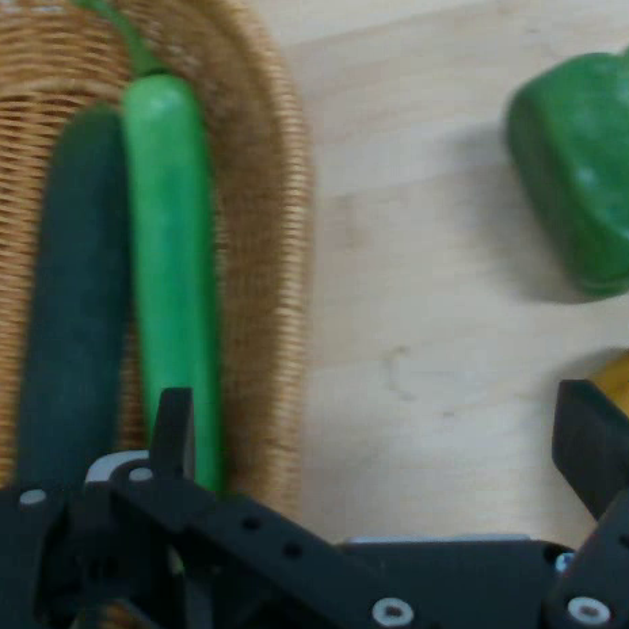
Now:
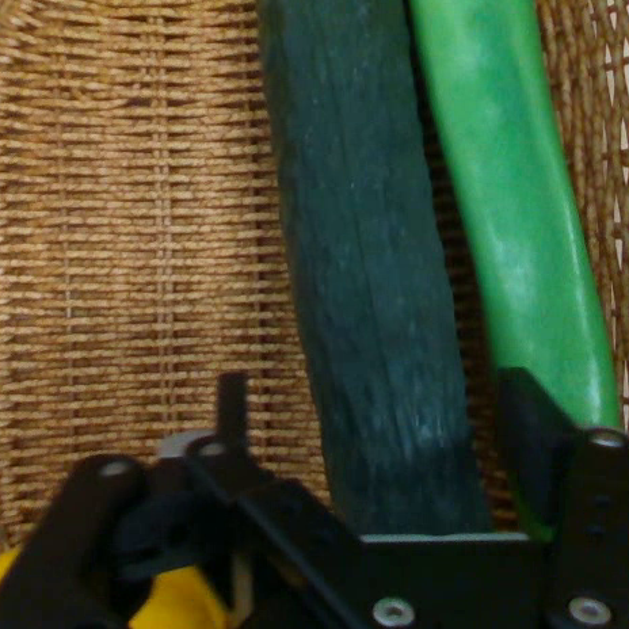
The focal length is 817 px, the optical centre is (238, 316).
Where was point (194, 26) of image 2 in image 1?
[19, 197]
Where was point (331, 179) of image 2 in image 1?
[45, 318]
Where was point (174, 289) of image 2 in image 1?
out of view
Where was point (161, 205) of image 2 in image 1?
out of view
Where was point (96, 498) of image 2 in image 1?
on the gripper
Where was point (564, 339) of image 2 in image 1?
hidden
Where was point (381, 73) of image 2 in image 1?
[94, 255]
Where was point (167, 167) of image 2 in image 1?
out of view
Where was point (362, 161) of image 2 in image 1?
[66, 310]
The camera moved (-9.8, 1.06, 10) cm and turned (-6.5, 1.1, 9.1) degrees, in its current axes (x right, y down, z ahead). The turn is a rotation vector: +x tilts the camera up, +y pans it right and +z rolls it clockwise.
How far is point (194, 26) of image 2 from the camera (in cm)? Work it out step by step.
Match in image 1: (19, 197)
Lens distortion: small
Without the rotation = (19, 197) rotated by (6.5, -1.1, -9.1) degrees = (-27, 139)
Shift in x = -27 - 194 = -221 px
Pixels from centre = -27 - 238 = -265 px
Depth = (focal length * move right - pixels from centre * move ahead) / shift = (817 * (-9.8) - (-265) * 10) / (-221) = (-8006.6 - (-2650)) / (-221) = -5356.6 / (-221) = 24.2 cm
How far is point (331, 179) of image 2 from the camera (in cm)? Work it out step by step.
Match in image 1: (45, 318)
Lens distortion: small
Without the rotation = (45, 318) rotated by (6.5, -1.1, -9.1) degrees = (23, 257)
Shift in x = 23 - 331 = -308 px
Pixels from centre = 23 - 238 = -215 px
Depth = (focal length * move right - pixels from centre * move ahead) / shift = (817 * (-9.8) - (-215) * 10) / (-308) = (-8006.6 - (-2150)) / (-308) = -5856.6 / (-308) = 19.0 cm
